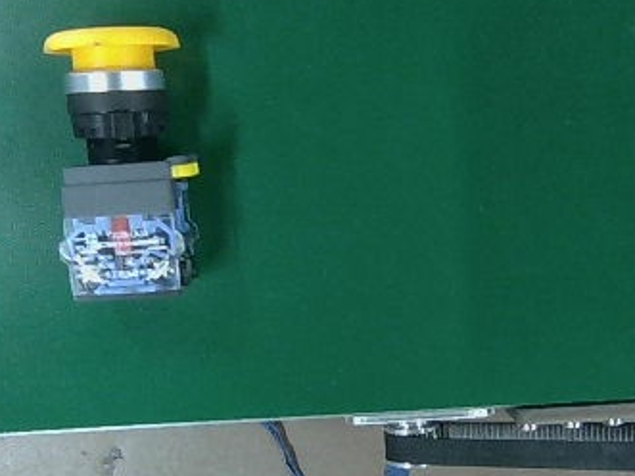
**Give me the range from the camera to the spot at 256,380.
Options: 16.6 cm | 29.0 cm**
29.0 cm

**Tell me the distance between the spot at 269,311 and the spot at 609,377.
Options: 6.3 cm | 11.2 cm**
11.2 cm

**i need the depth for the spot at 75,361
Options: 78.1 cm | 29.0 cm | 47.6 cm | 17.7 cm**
29.0 cm

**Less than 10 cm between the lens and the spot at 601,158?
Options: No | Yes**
No

